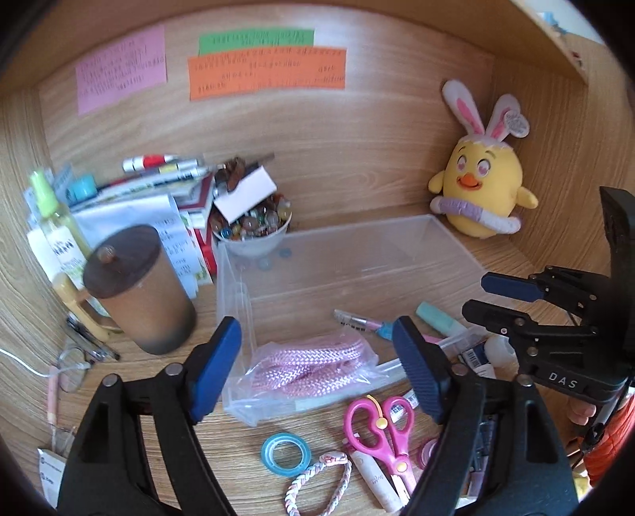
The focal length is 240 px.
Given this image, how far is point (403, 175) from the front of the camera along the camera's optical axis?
0.409 m

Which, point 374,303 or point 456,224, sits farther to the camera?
point 456,224

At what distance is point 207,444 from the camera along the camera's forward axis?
0.495ft

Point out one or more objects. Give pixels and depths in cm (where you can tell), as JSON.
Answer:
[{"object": "brown lidded canister", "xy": [139, 286], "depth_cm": 15.6}, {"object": "yellow chick plush", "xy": [482, 191], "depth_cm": 30.6}, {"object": "bagged pink rope", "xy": [314, 365]}, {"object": "braided bracelet", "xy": [318, 484]}, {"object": "clear plastic bin", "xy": [431, 234]}, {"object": "blue tape roll", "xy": [284, 453], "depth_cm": 15.5}]

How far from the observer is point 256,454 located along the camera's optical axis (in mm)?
151

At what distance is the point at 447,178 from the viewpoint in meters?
0.375

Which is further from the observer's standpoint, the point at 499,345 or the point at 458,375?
the point at 499,345

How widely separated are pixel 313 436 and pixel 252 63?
1.338 feet

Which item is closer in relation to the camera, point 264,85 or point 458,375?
point 458,375

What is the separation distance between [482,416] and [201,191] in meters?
0.289

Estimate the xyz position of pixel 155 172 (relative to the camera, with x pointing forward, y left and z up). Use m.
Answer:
(0.224, 0.187, 0.099)

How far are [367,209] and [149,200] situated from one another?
1.159 ft

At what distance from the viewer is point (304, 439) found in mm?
165

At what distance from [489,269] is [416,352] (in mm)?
333

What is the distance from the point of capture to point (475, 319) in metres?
0.149

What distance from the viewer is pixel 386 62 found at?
0.866ft

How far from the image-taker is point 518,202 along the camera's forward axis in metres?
0.288

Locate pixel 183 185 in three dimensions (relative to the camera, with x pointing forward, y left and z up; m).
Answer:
(0.198, 0.127, 0.068)
